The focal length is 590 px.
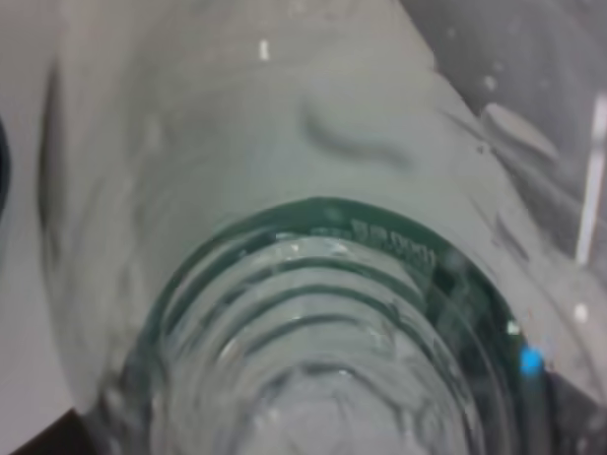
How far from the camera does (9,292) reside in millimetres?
225

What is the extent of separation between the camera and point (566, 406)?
3.45 inches

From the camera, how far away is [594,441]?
0.08 metres

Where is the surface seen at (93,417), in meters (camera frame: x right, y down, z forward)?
(-0.030, 0.027, 0.085)

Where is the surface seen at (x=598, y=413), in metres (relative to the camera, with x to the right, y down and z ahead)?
(0.043, 0.027, 0.088)

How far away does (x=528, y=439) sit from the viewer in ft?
0.30

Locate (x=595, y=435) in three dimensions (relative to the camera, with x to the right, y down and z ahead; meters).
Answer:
(0.039, 0.028, 0.080)

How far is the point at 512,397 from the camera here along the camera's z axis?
96mm

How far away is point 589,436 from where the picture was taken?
3.14 inches

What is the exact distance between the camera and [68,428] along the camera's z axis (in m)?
0.08

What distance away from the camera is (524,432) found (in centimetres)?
9.2

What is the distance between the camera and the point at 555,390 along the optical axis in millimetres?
93
